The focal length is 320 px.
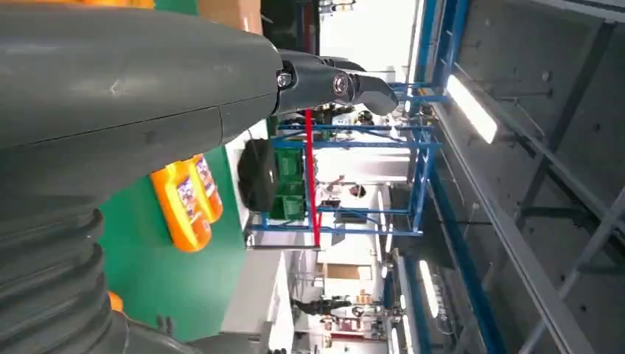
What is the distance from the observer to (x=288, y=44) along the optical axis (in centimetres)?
188.2

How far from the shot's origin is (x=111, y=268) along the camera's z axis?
0.506 m
